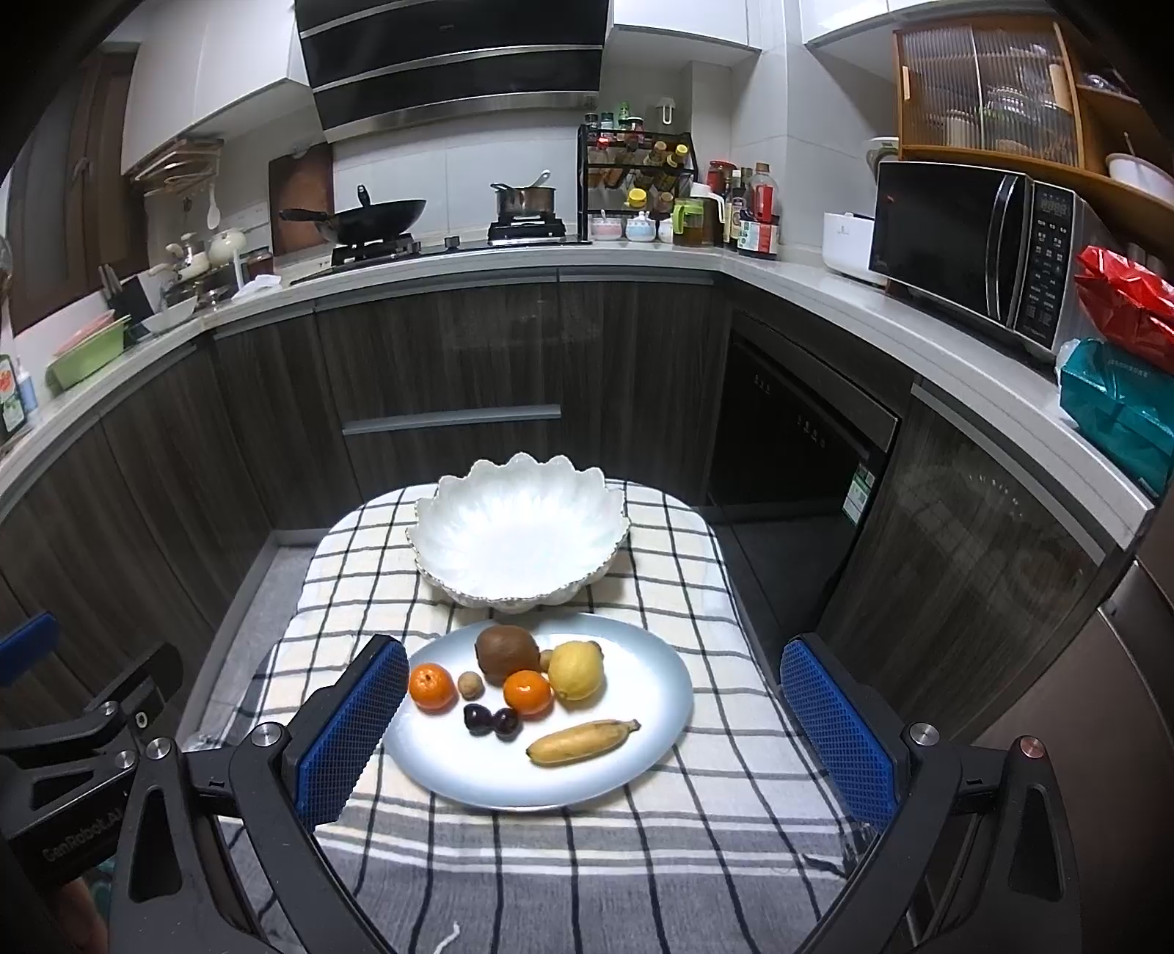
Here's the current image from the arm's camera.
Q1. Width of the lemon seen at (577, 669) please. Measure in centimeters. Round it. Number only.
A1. 5

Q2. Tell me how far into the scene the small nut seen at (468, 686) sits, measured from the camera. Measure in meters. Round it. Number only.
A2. 0.42

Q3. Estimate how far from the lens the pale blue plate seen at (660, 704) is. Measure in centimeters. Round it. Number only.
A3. 42

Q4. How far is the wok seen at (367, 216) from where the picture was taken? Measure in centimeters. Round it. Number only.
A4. 89

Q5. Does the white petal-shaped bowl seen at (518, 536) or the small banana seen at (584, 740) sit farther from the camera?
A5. white petal-shaped bowl

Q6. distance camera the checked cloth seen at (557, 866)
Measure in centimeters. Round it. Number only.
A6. 29

